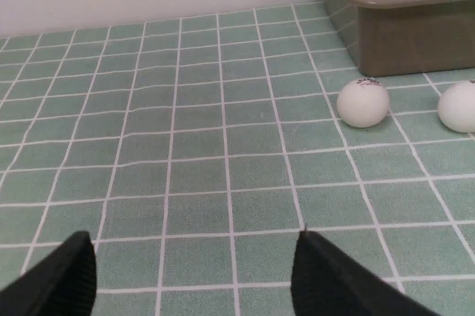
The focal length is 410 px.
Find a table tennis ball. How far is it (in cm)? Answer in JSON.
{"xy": [362, 98], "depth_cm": 32.5}
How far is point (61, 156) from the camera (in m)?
0.371
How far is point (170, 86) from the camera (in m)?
0.434
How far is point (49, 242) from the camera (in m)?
0.301
